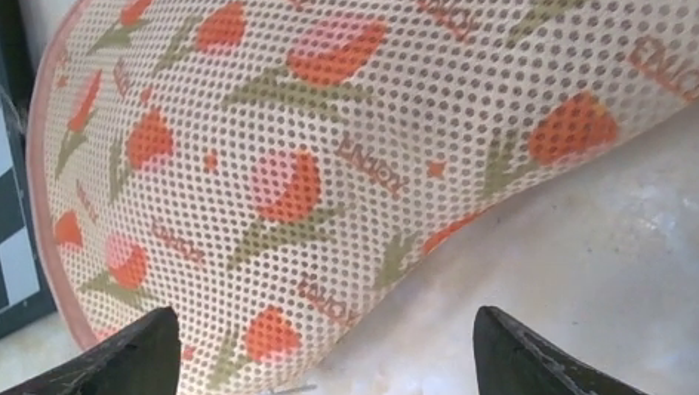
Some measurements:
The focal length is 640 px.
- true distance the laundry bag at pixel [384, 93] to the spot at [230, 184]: 6.0 centimetres
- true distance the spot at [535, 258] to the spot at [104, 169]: 15.4 centimetres
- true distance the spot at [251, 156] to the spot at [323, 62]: 3.7 centimetres
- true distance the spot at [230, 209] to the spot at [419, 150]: 6.7 centimetres
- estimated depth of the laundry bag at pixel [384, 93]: 17.1 centimetres
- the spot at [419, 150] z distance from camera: 17.0 centimetres
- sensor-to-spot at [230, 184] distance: 20.1 centimetres
